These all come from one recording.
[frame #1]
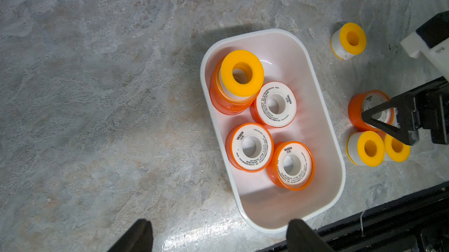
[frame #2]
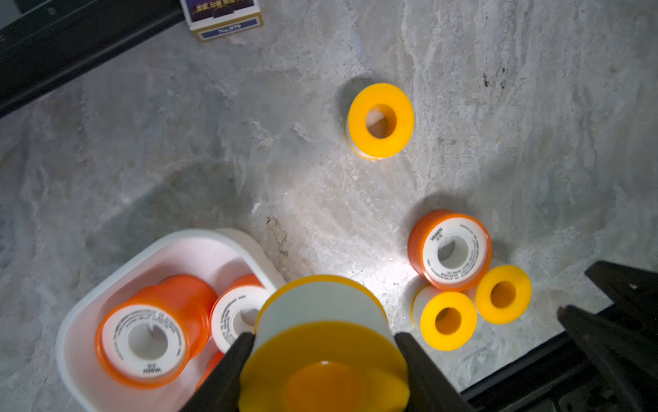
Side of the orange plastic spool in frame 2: left.
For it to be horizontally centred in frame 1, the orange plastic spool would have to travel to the left.
